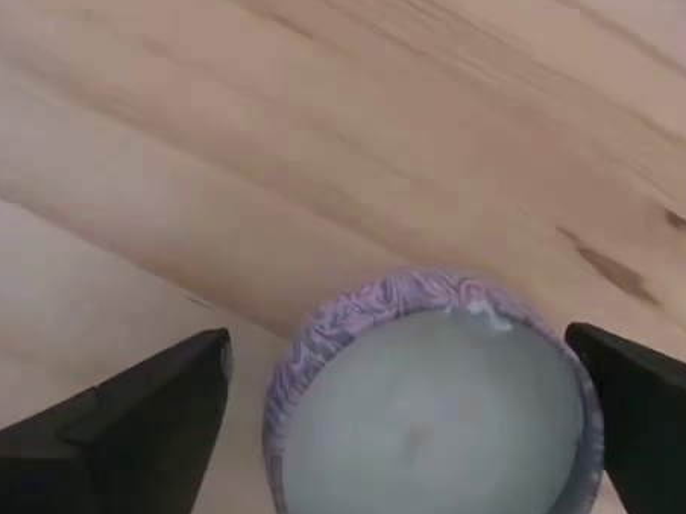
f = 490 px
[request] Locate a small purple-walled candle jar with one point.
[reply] (430, 401)
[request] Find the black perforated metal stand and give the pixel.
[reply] There isn't a black perforated metal stand in this view.
